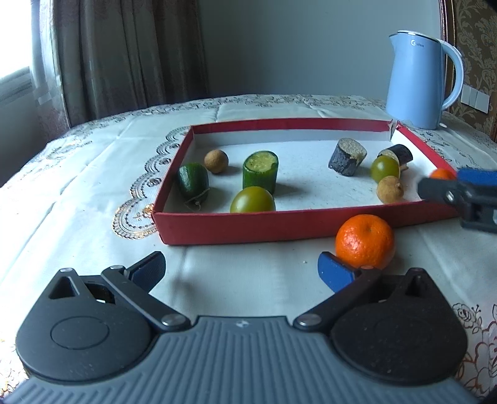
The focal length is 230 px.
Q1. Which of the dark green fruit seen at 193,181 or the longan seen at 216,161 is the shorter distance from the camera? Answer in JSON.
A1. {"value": "dark green fruit"}

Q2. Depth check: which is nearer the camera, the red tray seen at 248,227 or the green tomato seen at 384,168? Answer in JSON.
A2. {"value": "red tray"}

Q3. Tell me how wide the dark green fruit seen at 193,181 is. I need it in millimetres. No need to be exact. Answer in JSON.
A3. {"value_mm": 29}

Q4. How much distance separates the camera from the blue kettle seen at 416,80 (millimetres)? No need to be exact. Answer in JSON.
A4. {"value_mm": 361}

